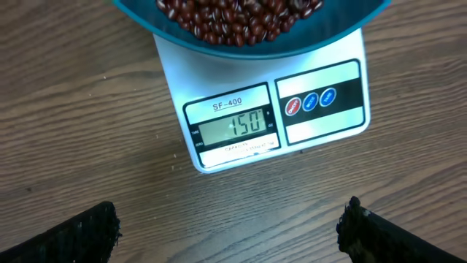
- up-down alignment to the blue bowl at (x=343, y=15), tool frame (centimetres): 7 up
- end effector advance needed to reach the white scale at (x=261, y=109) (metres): 0.11
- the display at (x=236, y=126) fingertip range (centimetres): 10
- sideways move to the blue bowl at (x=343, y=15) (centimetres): 6 to the right
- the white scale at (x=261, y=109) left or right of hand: right
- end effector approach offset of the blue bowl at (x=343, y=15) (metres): 0.06
